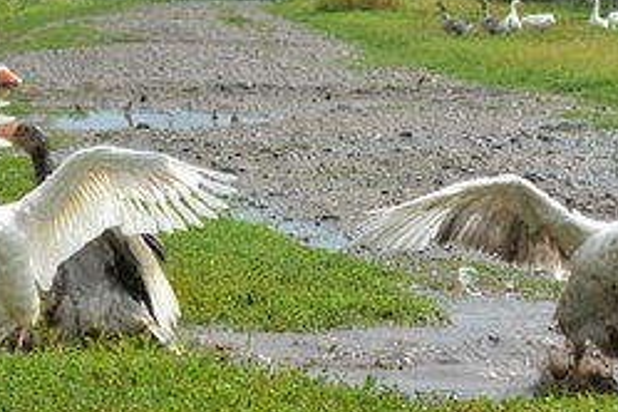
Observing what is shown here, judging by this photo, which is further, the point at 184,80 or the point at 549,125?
the point at 184,80

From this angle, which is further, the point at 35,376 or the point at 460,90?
the point at 460,90

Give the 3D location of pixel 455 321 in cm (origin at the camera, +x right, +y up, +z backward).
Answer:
(77, -61, -1148)

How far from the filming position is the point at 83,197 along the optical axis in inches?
368

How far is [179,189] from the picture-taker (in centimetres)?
935

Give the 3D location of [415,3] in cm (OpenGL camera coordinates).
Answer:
(242, 460, -4941)

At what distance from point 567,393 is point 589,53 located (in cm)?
2078

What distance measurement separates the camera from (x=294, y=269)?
41.3 ft

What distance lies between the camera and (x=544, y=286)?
12.5 m

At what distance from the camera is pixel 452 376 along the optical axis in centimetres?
1018

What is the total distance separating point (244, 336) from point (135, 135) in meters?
10.3

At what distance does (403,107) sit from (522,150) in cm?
553

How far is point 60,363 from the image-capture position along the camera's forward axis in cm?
882

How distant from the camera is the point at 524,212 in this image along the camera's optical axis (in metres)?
10.4

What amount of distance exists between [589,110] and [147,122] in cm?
467

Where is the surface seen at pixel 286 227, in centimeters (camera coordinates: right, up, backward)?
(-16, -15, -1510)

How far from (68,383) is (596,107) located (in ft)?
51.3

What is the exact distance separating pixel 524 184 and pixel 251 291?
7.14ft

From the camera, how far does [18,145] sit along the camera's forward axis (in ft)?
35.9

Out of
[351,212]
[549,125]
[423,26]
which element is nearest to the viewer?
[351,212]

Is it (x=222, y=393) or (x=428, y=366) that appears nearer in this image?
(x=222, y=393)

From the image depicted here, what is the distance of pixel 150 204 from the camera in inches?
372

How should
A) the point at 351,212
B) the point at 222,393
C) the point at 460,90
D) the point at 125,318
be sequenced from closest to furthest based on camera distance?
the point at 222,393 → the point at 125,318 → the point at 351,212 → the point at 460,90
